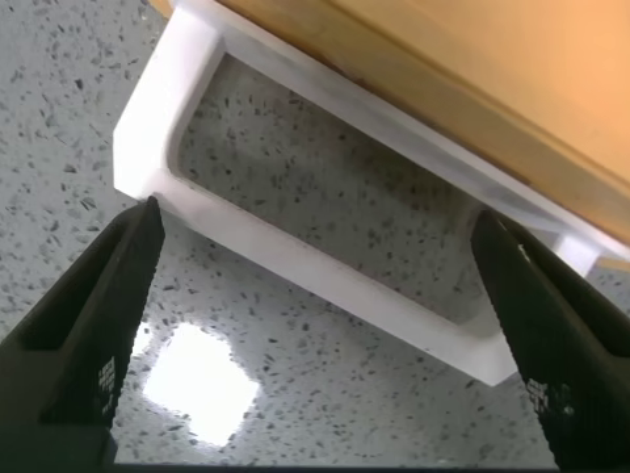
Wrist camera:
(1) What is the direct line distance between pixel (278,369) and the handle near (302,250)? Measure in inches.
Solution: 2.7 in
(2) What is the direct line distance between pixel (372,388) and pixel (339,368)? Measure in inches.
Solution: 0.7 in
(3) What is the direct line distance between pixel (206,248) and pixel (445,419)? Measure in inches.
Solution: 4.9 in
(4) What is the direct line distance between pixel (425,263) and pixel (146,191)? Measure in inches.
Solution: 4.4 in
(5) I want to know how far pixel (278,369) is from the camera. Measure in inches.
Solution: 6.8 in
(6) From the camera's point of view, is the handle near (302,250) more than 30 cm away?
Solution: no
